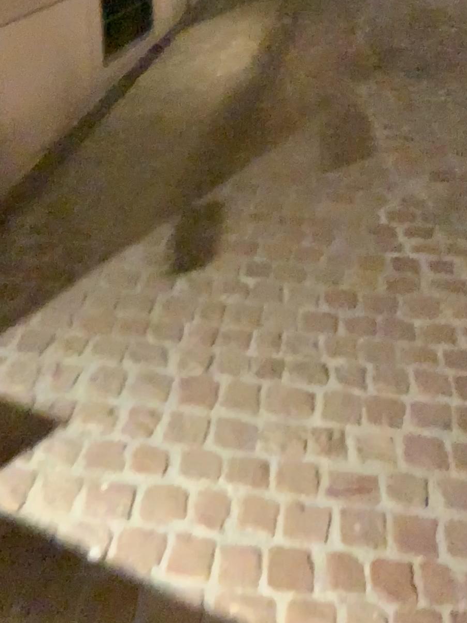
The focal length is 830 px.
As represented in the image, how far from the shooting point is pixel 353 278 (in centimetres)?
231

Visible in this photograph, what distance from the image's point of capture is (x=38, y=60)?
274cm

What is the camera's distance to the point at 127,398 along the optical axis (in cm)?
186

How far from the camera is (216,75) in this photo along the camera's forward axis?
146 inches

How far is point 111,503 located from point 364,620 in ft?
1.67

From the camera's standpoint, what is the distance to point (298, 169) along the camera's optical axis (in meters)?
2.92

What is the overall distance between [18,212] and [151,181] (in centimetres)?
47

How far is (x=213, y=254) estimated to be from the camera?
2.39m

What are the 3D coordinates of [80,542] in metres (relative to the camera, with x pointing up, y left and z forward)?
(-0.42, 0.28, 1.52)

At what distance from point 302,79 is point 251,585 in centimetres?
271

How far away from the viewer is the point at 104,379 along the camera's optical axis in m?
1.91

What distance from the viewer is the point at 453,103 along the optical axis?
3503mm

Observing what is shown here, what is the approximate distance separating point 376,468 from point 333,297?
0.63 m

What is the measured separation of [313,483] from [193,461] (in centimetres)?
25

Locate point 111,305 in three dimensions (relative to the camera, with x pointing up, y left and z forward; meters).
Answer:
(0.02, 0.32, 2.16)

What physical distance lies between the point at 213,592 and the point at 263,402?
0.51 metres

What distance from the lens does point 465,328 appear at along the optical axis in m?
2.13

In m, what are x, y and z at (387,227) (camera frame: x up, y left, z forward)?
(0.26, -0.48, 2.57)
